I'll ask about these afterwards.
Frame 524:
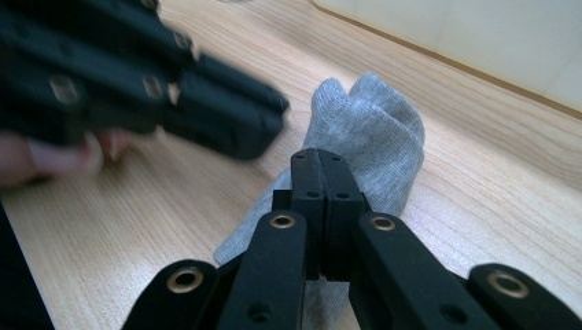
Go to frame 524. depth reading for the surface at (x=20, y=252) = 5.8 inches
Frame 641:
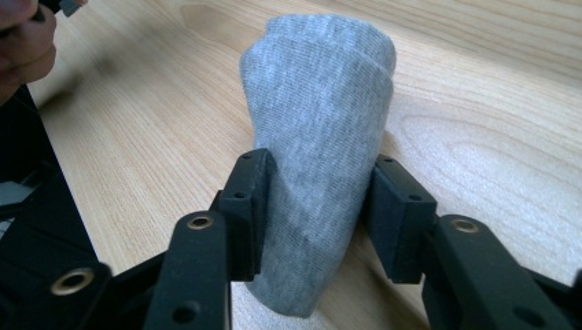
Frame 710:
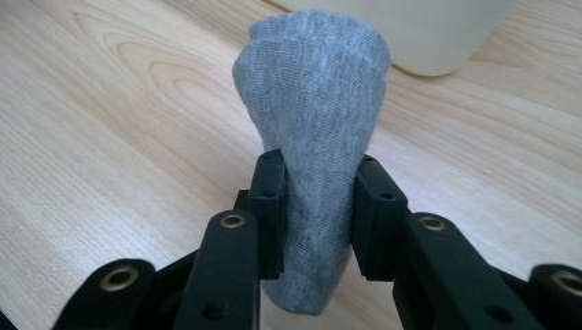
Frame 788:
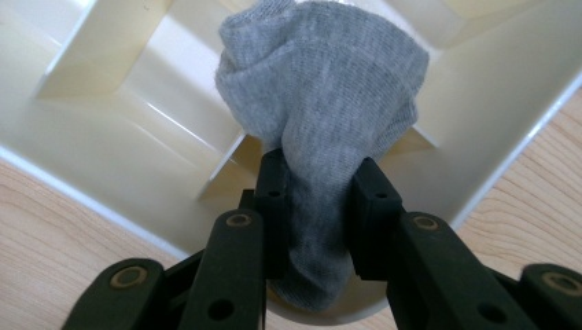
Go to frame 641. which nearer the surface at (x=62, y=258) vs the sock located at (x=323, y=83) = the sock located at (x=323, y=83)
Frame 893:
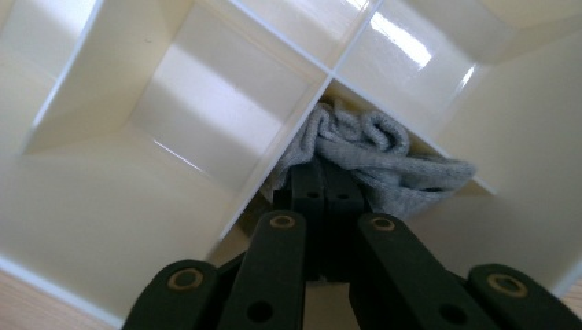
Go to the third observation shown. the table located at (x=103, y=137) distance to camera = 6.6 inches
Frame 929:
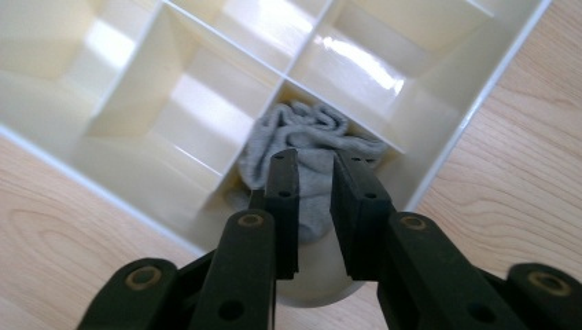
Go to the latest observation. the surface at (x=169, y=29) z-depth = 5.2 inches
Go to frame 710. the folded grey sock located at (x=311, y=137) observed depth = 3.3 inches
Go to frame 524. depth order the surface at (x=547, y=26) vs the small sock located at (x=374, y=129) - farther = the surface at (x=547, y=26)
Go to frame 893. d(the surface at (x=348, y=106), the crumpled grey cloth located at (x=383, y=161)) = 0.8 inches
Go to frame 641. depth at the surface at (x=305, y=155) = 3.3 inches
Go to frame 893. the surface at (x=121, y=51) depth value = 3.6 inches
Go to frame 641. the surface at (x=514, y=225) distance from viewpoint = 3.6 inches
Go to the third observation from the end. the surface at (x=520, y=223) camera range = 6.8 inches
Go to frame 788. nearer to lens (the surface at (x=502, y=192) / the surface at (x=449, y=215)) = the surface at (x=449, y=215)
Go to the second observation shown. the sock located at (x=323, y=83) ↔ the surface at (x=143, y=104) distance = 5.9 inches
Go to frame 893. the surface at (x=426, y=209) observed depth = 3.5 inches
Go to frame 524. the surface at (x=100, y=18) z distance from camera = 3.9 inches
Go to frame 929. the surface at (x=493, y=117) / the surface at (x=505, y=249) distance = 3.0 inches
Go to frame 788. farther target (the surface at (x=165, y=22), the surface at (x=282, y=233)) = the surface at (x=165, y=22)
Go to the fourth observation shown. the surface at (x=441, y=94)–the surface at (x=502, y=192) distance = 3.3 inches
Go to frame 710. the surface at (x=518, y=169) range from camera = 6.1 inches
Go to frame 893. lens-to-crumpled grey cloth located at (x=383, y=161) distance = 3.4 inches
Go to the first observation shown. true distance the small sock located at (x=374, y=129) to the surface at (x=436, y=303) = 2.0 inches
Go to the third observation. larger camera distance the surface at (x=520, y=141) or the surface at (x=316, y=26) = the surface at (x=520, y=141)
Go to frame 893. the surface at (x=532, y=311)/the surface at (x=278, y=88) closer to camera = the surface at (x=532, y=311)
